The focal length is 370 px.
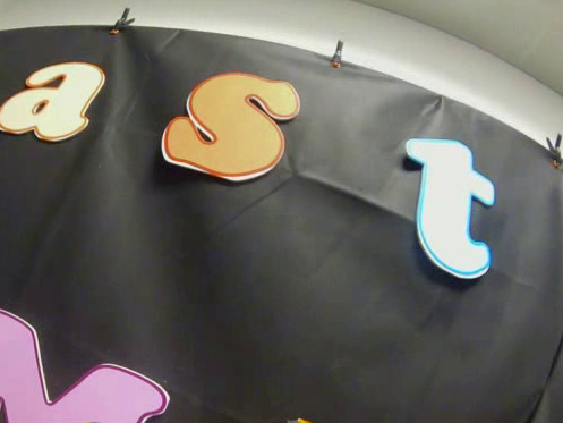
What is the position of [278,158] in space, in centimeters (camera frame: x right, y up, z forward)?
(-0.2, 8.1, 48.7)

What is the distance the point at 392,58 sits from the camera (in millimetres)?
651

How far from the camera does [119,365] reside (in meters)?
0.370

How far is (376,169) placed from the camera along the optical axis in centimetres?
49.9

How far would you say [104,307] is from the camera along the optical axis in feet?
1.308

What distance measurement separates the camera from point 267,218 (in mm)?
451

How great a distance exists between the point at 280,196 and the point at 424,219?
0.656 feet

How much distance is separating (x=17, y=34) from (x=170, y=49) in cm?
40.9

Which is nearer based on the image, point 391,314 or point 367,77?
point 391,314

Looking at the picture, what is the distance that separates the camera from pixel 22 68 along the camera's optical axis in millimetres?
540

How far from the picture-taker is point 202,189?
1.513ft

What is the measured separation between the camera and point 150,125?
0.513 meters

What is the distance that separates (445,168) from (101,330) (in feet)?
1.807

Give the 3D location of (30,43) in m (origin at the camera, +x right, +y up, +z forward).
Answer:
(-0.497, 0.451, 0.572)

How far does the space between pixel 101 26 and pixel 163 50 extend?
205 mm

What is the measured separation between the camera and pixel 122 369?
36.8 cm

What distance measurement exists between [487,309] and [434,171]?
23.1 cm

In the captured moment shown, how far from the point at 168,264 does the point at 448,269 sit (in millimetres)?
367

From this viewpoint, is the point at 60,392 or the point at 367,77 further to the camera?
the point at 367,77

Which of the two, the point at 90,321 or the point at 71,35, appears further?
the point at 71,35

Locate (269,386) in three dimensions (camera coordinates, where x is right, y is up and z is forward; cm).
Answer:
(-0.6, -22.6, 37.4)
